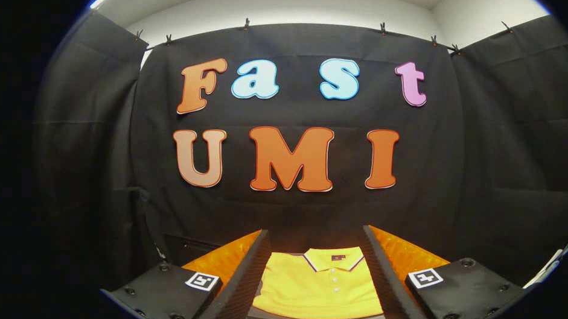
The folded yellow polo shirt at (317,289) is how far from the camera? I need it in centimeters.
about 36.2 centimeters
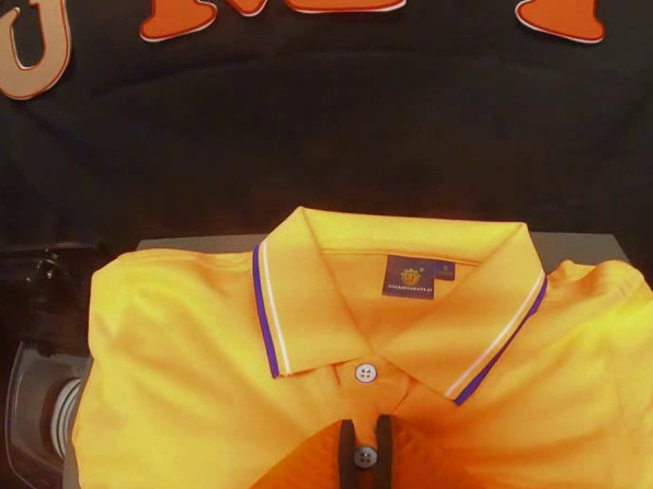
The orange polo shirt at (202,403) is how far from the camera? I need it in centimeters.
about 15.7 centimeters
